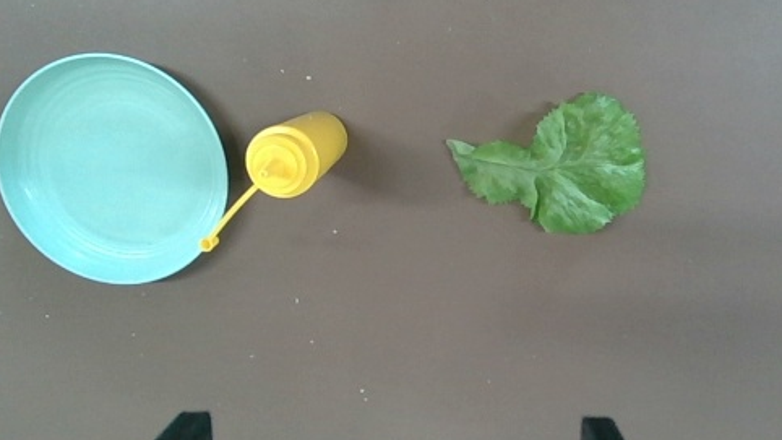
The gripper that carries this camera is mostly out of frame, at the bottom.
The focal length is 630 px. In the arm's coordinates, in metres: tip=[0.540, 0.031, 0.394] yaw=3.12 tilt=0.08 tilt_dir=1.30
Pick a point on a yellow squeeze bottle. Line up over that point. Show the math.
Yellow squeeze bottle: at (289, 155)
Going straight down, the gripper lands at: (435, 183)
Gap right in the image ≈ -0.088 m
Gap up in the image ≈ 0.044 m
Image right, in the arm's axes = (cos(yaw), sin(yaw)) = (cos(3.12), sin(3.12)) = (-1.000, 0.022)
Image up, in the arm's axes = (-sin(yaw), cos(yaw)) = (-0.022, -1.000)
Move = gap right × image right + gap up × image up = -0.088 × (-1.000, 0.022) + 0.044 × (-0.022, -1.000) = (0.087, -0.046) m
Goal = tip + move = (0.540, 0.031) + (0.087, -0.046) = (0.627, -0.015) m
Length of the move = √(0.087² + (-0.046)²) = 0.098 m
Already lined up (within 0.02 m)? 0.098 ≥ 0.02, so no
